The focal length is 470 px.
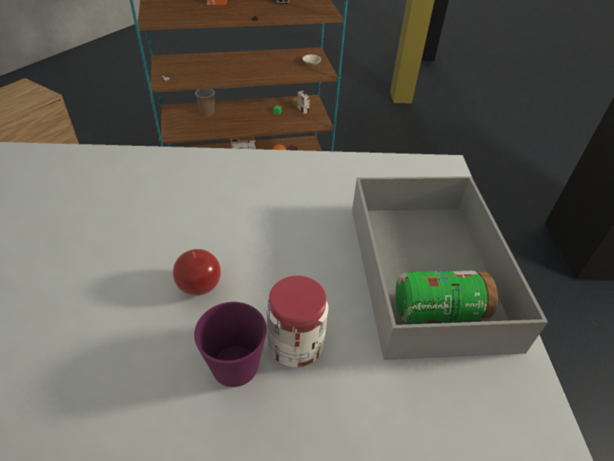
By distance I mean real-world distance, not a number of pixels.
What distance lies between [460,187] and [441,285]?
9.94 inches

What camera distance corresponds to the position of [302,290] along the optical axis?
0.57m

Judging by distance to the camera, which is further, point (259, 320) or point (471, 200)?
point (471, 200)

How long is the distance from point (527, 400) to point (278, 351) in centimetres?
32.4

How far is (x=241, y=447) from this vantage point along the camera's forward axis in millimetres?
538

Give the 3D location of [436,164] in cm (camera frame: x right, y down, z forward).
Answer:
(26.5, -13.6, 95.4)

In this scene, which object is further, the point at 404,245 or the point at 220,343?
the point at 404,245

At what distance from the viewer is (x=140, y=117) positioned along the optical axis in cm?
253.5

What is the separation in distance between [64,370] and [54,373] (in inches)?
0.43

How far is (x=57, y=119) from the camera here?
4.097 ft

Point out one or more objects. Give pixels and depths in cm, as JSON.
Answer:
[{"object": "cup", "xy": [231, 342], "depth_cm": 62.2}, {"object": "jar", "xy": [445, 296], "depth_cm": 62.5}]

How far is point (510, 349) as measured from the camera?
2.076ft

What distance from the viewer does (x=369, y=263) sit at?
0.70 metres

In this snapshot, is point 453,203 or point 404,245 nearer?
point 404,245

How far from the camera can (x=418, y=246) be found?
77.9 centimetres

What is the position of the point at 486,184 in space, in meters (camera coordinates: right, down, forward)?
(0.867, -0.224, 2.244)

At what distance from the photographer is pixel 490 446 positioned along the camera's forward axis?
1.807ft

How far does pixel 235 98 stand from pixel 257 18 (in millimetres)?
1045
